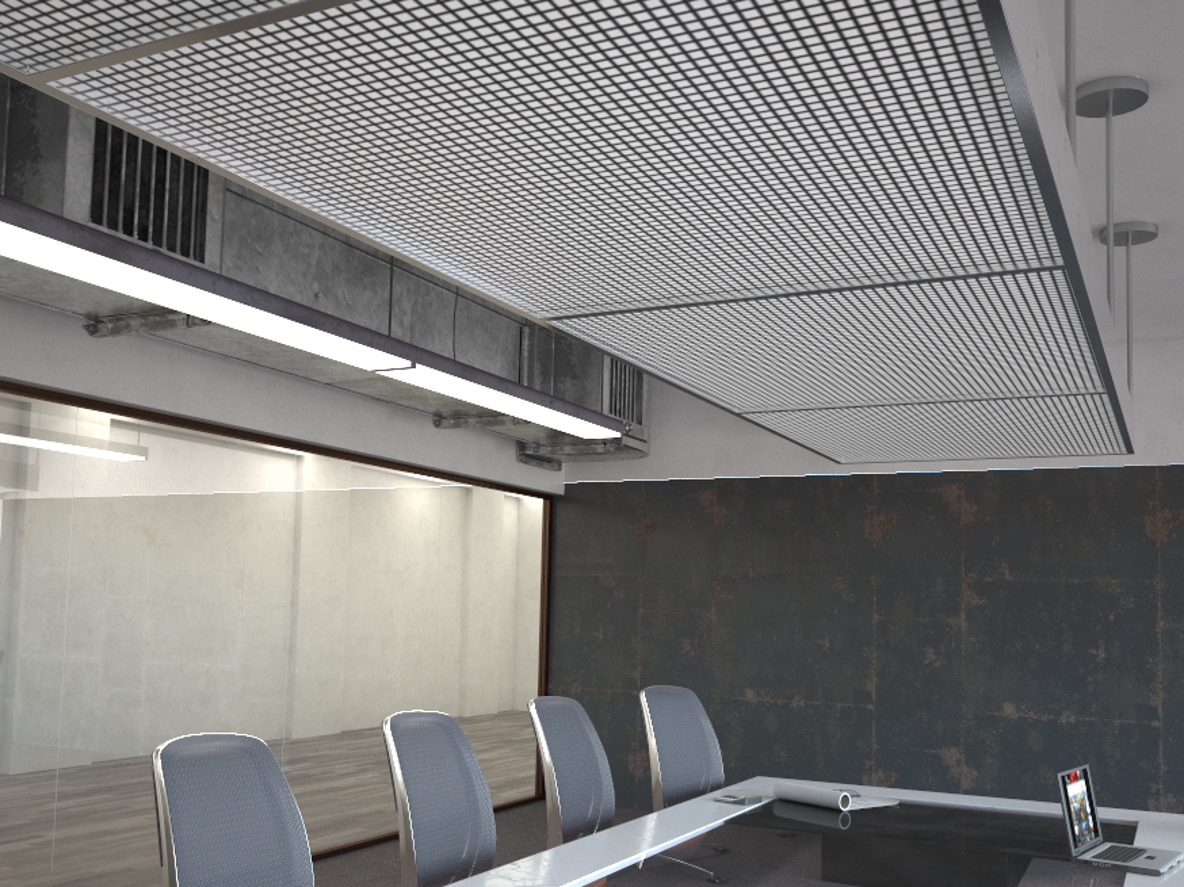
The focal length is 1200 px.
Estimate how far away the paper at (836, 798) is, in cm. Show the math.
Edges: (775, 783), (894, 806)
Actual span: about 50.4 cm
Apparent span = sqrt((894 - 775)^2 + (806 - 783)^2) = 121 px
Distance from the camera = focal length * actual span / apparent span = 1200 * 50.4 / 121 = 499.8 cm
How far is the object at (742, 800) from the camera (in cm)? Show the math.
Edges: (714, 800), (763, 801)
Actual span: about 19.8 cm
Apparent span = sqrt((763 - 714)^2 + (801 - 800)^2) = 49 px
Distance from the camera = focal length * actual span / apparent span = 1200 * 19.8 / 49 = 484.9 cm
